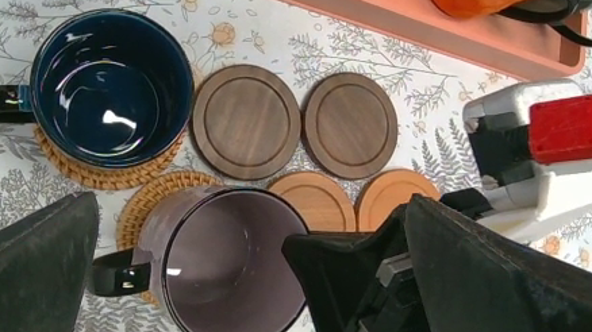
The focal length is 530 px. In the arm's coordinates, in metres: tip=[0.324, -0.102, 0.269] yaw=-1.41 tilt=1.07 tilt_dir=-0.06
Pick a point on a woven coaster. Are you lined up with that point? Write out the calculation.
Woven coaster: at (134, 180)
Where the gripper would land if it went straight down: (126, 216)
Offset right in the picture ~ 0.004 m
Offset up in the picture ~ 0.026 m
Picture right, in the arm's axes = (cos(yaw), sin(yaw)) = (cos(-1.41), sin(-1.41)) = (0.160, -0.987)
Picture up, in the arm's axes = (-sin(yaw), cos(yaw)) = (0.987, 0.160)
Move = offset right * picture right + offset up * picture up = 0.004 * (0.160, -0.987) + 0.026 * (0.987, 0.160) = (0.026, 0.000) m
Target = tip + move = (0.324, -0.102) + (0.026, 0.000) = (0.350, -0.102) m
Distance to move = sqrt(0.026**2 + 0.000**2) = 0.026 m
Lined up (within 0.02 m)? 0.026 >= 0.02, so no
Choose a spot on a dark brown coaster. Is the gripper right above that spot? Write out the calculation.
Dark brown coaster: at (350, 115)
Where the gripper would land if it went straight down: (126, 216)
Offset right in the picture ~ 0.178 m
Offset up in the picture ~ 0.085 m
Picture right, in the arm's axes = (cos(yaw), sin(yaw)) = (cos(-1.41), sin(-1.41)) = (0.160, -0.987)
Picture up, in the arm's axes = (-sin(yaw), cos(yaw)) = (0.987, 0.160)
Move = offset right * picture right + offset up * picture up = 0.178 * (0.160, -0.987) + 0.085 * (0.987, 0.160) = (0.112, -0.162) m
Target = tip + move = (0.324, -0.102) + (0.112, -0.162) = (0.436, -0.264) m
Distance to move = sqrt(0.112**2 + (-0.162)**2) = 0.197 m
Lined up (within 0.02 m)? 0.197 >= 0.02, so no
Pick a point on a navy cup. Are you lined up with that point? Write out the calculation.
Navy cup: at (107, 95)
Where the gripper would land if it went straight down: (126, 216)
Offset right in the picture ~ -0.018 m
Offset up in the picture ~ 0.083 m
Picture right, in the arm's axes = (cos(yaw), sin(yaw)) = (cos(-1.41), sin(-1.41)) = (0.160, -0.987)
Picture up, in the arm's axes = (-sin(yaw), cos(yaw)) = (0.987, 0.160)
Move = offset right * picture right + offset up * picture up = -0.018 * (0.160, -0.987) + 0.083 * (0.987, 0.160) = (0.079, 0.031) m
Target = tip + move = (0.324, -0.102) + (0.079, 0.031) = (0.403, -0.071) m
Distance to move = sqrt(0.079**2 + 0.031**2) = 0.085 m
Lined up (within 0.02 m)? 0.085 >= 0.02, so no
